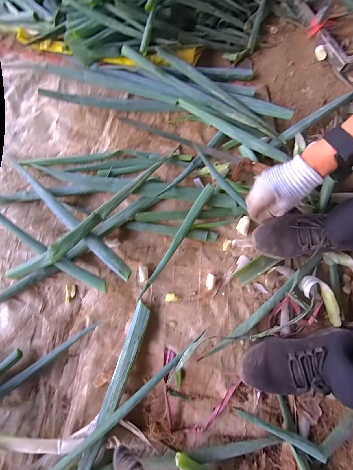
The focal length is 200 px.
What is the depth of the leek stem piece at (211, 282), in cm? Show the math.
Endpoints: (212, 273), (209, 291)
Actual span: about 3.8 cm
Apparent span = sqrt((212 - 209)^2 + (291 - 273)^2) = 18 px
Distance from the camera = focal length * actual span / apparent span = 200 * 3.8 / 18 = 42.2 cm
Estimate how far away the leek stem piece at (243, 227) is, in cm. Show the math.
Endpoints: (246, 215), (240, 234)
Actual span: about 4.4 cm
Apparent span = sqrt((246 - 240)^2 + (234 - 215)^2) = 20 px
Distance from the camera = focal length * actual span / apparent span = 200 * 4.4 / 20 = 44.0 cm
